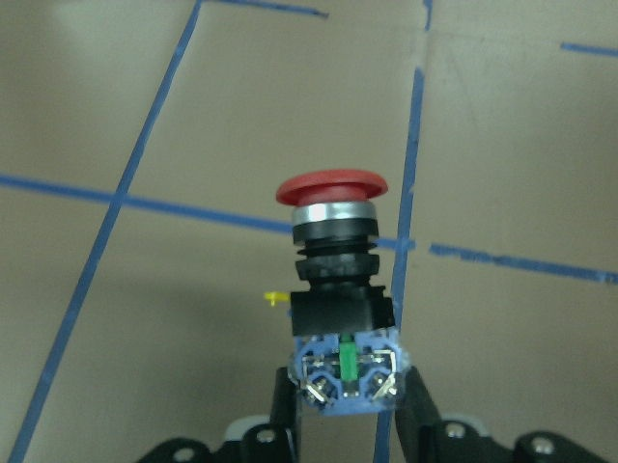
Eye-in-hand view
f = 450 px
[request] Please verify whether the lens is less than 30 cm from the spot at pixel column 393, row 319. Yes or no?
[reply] Yes
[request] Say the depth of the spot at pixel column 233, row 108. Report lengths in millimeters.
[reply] 461 mm.
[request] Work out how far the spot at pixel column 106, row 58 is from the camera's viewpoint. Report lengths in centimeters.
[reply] The camera is 49.6 cm from the spot at pixel column 106, row 58.
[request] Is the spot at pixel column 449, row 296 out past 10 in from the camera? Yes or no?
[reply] Yes
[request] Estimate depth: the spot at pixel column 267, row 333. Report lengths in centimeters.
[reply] Around 35.5 cm.
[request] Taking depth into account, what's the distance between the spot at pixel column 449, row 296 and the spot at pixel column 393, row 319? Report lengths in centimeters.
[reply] That's roughly 24.1 cm.
